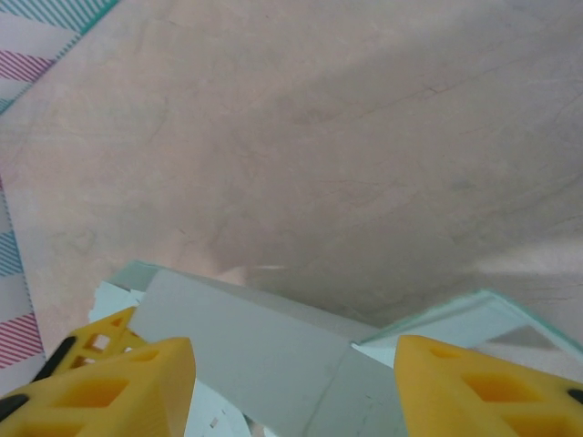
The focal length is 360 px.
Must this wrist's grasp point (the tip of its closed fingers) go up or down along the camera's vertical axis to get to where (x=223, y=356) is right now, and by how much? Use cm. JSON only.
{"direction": "down", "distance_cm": 3.1}

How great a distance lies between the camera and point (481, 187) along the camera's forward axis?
0.694 ft

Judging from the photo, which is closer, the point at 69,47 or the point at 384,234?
the point at 384,234

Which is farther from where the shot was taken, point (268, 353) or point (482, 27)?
point (482, 27)

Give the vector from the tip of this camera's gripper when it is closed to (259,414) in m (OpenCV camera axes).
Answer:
(-0.013, 0.047, 0.058)

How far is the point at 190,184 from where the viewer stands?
362mm

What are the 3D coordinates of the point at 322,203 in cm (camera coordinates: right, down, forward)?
(2.7, -1.3, 27.7)

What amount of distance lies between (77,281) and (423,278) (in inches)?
20.86

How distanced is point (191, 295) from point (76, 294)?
471 mm

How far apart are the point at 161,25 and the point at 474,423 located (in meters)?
0.398

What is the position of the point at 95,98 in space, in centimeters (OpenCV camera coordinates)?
(-23.8, -15.0, 43.9)

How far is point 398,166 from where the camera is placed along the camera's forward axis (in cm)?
23.8

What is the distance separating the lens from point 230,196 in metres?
0.332

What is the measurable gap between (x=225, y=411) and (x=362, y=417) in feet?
0.998

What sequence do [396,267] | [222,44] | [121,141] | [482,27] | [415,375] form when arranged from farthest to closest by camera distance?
[121,141]
[222,44]
[396,267]
[482,27]
[415,375]

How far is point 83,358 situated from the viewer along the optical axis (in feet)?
0.624

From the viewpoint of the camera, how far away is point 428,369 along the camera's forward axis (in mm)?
72

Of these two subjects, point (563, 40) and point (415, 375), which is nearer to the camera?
point (415, 375)

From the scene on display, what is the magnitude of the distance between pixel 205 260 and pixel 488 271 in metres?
0.257

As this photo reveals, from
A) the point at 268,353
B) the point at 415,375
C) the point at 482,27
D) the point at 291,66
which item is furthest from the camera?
the point at 291,66

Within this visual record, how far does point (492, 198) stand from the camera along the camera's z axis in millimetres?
209

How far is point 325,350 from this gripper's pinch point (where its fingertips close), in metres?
0.067

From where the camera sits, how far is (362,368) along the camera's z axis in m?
0.146

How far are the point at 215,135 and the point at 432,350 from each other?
291mm

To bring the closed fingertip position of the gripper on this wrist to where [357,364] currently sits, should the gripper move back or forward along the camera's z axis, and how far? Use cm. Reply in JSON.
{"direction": "forward", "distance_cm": 5.4}

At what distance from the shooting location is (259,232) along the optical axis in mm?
320

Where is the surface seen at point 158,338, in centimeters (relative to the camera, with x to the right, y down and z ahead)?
(-7.0, 6.5, 19.5)
